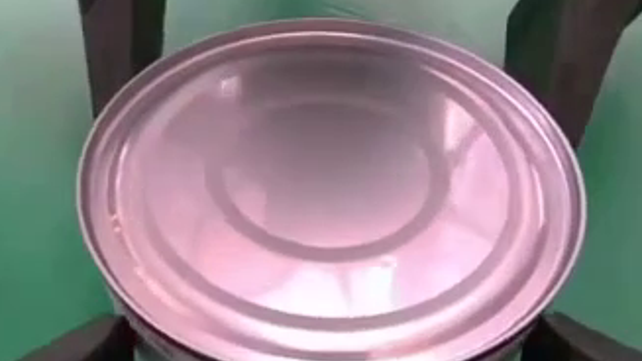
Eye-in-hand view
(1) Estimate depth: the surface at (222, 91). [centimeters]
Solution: around 11.7cm
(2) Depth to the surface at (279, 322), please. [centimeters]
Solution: around 8.9cm
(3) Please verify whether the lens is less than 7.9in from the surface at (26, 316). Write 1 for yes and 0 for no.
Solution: 1
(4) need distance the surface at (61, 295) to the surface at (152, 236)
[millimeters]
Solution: around 47mm
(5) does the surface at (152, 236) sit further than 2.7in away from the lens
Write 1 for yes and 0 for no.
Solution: 1
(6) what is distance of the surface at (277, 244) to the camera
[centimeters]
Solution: around 9.8cm
